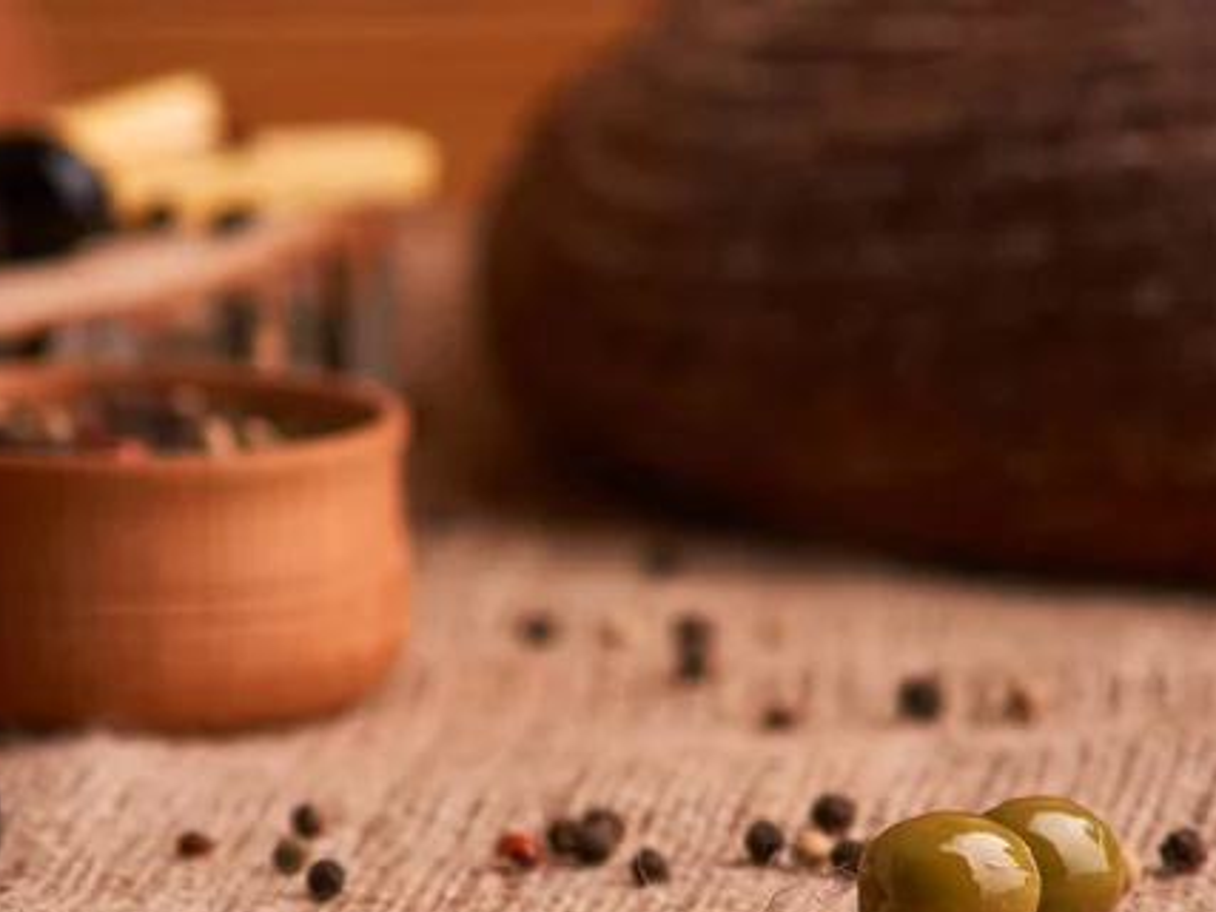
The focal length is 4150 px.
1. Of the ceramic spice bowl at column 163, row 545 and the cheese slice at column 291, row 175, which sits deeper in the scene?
cheese slice
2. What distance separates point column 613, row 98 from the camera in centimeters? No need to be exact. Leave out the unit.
70
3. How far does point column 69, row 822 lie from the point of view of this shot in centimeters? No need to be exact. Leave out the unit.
50
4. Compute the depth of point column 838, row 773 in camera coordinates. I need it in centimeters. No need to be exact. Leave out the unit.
52
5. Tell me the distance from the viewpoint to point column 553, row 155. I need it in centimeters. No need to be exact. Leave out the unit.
71
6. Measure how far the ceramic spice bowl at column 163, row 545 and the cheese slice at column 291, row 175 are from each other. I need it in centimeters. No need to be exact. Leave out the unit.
17
